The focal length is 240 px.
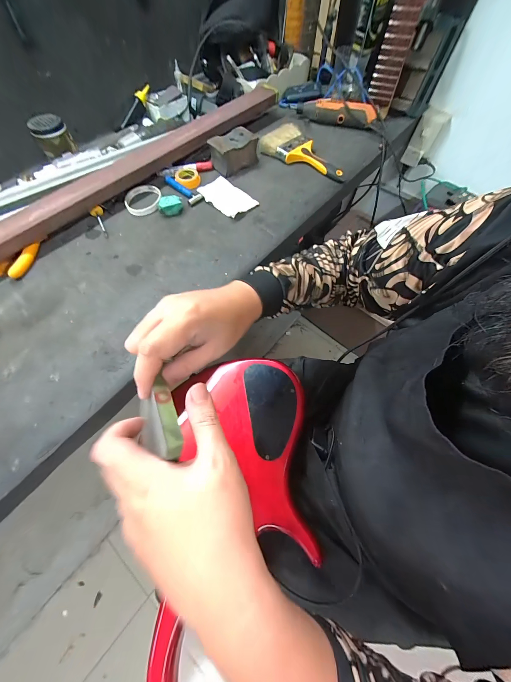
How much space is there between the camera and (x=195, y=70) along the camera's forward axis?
2.432 ft

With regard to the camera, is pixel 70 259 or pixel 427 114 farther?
pixel 427 114

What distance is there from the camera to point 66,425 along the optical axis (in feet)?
1.101

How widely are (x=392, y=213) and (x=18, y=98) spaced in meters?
1.206

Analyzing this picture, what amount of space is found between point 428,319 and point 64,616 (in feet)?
4.467

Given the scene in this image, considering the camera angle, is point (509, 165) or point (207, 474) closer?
point (207, 474)

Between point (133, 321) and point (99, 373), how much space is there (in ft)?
0.316

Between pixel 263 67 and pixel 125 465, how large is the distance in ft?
3.501

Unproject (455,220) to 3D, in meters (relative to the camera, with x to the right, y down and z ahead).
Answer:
(0.207, -0.125, 0.251)

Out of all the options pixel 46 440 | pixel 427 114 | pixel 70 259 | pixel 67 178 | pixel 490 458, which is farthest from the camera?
pixel 427 114

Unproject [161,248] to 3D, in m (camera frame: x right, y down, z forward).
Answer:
(-0.188, -0.185, 0.483)

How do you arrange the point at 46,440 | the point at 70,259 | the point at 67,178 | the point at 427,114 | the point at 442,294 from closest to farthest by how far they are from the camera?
the point at 442,294 < the point at 46,440 < the point at 70,259 < the point at 67,178 < the point at 427,114

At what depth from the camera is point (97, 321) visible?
1.339 feet

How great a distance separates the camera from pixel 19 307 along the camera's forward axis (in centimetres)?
41.9

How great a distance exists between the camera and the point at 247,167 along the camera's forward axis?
60.0cm

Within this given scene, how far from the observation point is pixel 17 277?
44.3 cm

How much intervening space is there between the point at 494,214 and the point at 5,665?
159.7 centimetres

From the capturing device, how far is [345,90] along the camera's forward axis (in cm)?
71.5

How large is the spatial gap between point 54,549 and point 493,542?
1.317 meters

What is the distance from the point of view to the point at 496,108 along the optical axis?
0.707 metres

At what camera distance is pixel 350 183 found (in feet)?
1.999

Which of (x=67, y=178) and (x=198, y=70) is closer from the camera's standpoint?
(x=67, y=178)

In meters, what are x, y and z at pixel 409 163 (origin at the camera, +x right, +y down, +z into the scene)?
(0.535, -0.614, 0.840)
